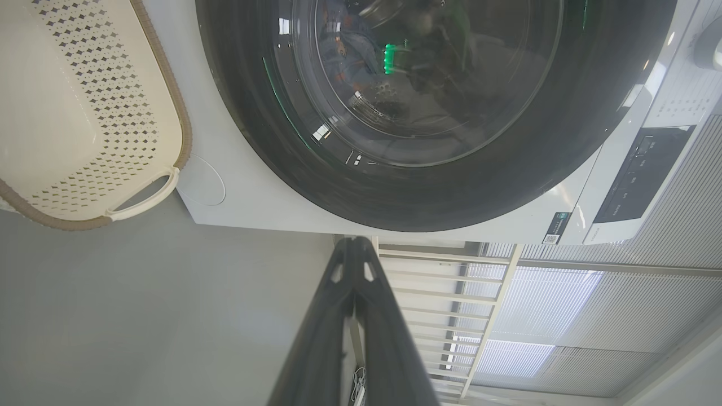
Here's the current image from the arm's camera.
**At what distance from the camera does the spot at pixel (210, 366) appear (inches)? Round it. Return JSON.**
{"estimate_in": 25}

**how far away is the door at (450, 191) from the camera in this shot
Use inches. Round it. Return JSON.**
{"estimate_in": 14}

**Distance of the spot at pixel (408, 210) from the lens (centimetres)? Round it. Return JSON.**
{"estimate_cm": 38}

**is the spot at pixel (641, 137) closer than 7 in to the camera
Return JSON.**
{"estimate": false}

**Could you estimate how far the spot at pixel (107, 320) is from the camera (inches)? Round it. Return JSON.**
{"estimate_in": 16}

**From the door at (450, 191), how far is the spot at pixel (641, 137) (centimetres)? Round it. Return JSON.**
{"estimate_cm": 23}

